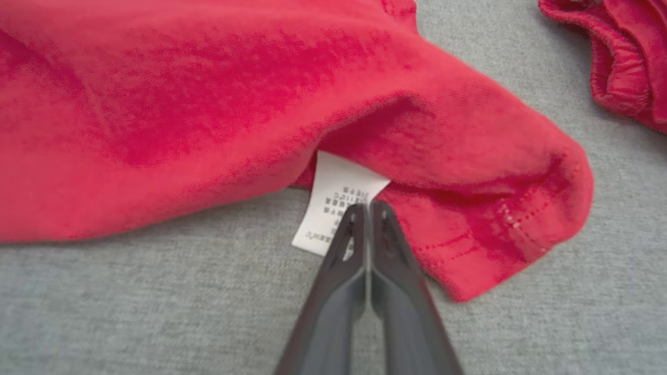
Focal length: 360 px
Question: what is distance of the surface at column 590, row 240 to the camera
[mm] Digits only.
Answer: 117

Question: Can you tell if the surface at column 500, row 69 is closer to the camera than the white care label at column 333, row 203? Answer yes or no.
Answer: No.

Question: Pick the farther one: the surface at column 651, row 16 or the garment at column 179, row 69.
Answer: surface at column 651, row 16

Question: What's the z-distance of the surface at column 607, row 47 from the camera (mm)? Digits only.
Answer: 151

